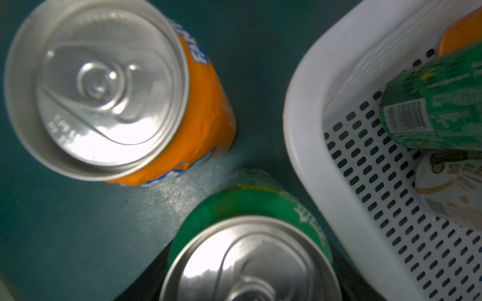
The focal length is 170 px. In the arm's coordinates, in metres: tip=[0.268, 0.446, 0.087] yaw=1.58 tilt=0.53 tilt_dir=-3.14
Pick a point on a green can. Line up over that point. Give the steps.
Green can: pixel (250, 234)
Going straight down, the gripper lands at: (245, 207)
Offset right in the picture ≈ 0.000 m
Offset up in the picture ≈ 0.020 m, ignoring height (the point only appears below the landing spot because of the viewpoint)
Picture right, in the arm's axes = (cos(yaw), sin(yaw)) = (cos(1.58), sin(1.58)) = (-0.009, 1.000)
Picture up, in the arm's axes = (-sin(yaw), cos(yaw)) = (-1.000, -0.009)
Move = offset right × picture right + offset up × picture up = 0.000 × (-0.009, 1.000) + 0.020 × (-1.000, -0.009) = (-0.020, 0.000) m
Target = tip + move = (0.268, 0.446) + (-0.020, 0.000) = (0.248, 0.446) m
Length of the move = √((-0.020)² + 0.000²) = 0.02000 m
Already lined up (within 0.02 m)? 0.02000 ≥ 0.02, so no
